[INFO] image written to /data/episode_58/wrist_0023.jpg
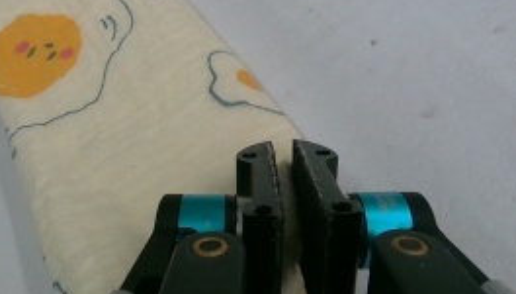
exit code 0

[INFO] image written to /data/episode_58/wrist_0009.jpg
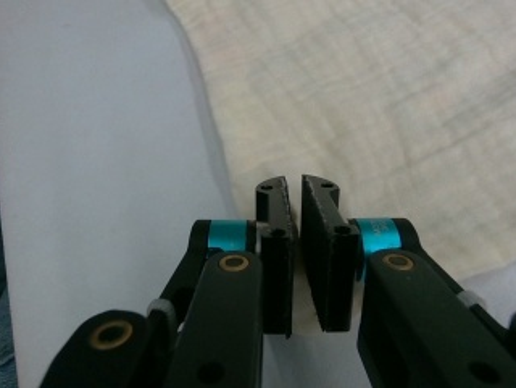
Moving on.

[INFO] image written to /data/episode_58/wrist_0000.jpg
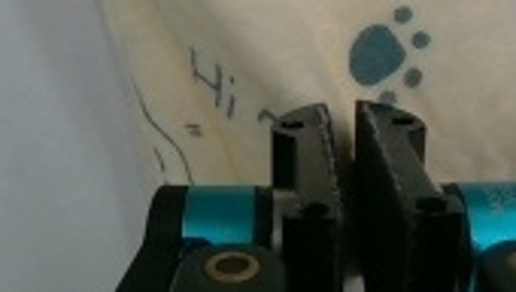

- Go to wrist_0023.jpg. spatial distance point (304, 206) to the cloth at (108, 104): 6.6 cm
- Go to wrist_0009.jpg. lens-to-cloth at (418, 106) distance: 12.8 cm
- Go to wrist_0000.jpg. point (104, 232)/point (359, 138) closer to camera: point (359, 138)
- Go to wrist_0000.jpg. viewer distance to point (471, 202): 8.1 cm
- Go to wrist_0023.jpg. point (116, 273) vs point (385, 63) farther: point (385, 63)
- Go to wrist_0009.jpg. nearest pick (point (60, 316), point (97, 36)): point (60, 316)
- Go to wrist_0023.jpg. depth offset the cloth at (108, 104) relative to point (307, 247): 3.6 cm
